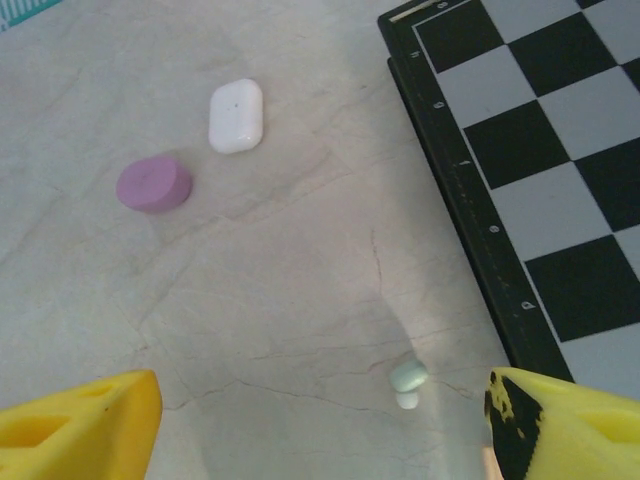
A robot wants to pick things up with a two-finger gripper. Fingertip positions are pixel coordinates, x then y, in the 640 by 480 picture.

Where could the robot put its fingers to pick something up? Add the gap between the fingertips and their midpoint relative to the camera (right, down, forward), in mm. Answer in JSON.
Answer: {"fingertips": [[374, 383], [447, 385]], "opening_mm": 41, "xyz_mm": [54, 82, 225]}

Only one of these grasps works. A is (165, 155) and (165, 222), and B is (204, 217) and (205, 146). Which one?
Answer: A

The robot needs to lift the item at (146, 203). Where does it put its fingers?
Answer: [[120, 215], [206, 178]]

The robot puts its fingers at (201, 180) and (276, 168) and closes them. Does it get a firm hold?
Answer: No

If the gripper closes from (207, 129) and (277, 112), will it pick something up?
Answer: Yes

